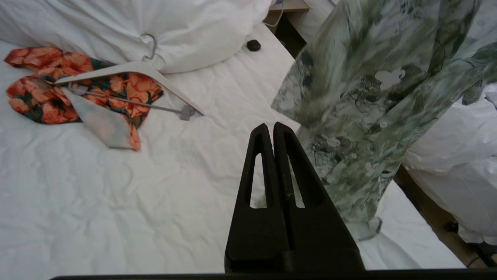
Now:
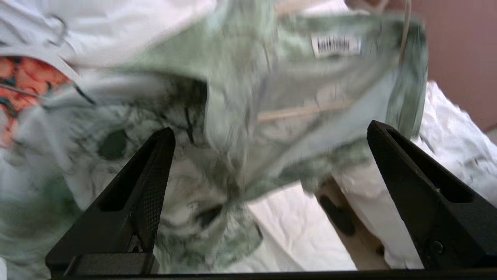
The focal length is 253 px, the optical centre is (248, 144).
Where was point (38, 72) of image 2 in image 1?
[139, 83]
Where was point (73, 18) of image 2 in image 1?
[161, 33]
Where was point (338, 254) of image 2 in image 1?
[420, 227]
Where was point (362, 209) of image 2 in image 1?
[430, 185]
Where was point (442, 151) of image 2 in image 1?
out of view
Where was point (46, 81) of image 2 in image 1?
[146, 91]
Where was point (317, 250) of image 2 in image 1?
[400, 224]
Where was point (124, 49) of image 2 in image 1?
[202, 53]
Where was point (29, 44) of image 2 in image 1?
[132, 61]
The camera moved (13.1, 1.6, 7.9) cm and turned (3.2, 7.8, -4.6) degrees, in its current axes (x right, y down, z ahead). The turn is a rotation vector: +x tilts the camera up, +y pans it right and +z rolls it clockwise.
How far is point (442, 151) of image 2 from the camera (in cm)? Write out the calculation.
Same point in image 1: out of view, so can't triangulate
Estimated depth: about 111.2 cm
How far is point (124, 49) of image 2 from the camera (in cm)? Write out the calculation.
Same point in image 1: (202, 53)
Lens distortion: small
Without the rotation = (202, 53) rotated by (-3.2, -7.8, 4.6) degrees = (174, 61)
Disparity in x = 174 - 124 = 50 px
Pixels from centre = 174 - 248 = -74 px
Depth = (focal length * move right - pixels from centre * move ahead) / disparity = (253 * 13.1 - (-74) * 7.9) / 50 = (3314.3 - (-584.6)) / 50 = 3898.9 / 50 = 78.0 cm
